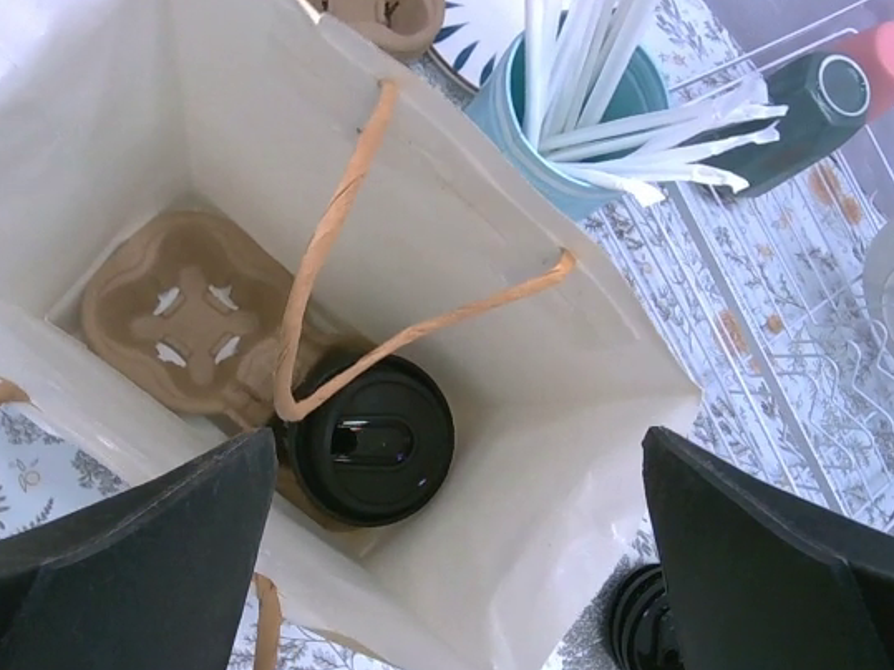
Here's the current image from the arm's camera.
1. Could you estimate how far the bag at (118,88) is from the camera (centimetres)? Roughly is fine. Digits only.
21
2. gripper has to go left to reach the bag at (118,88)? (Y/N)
Y
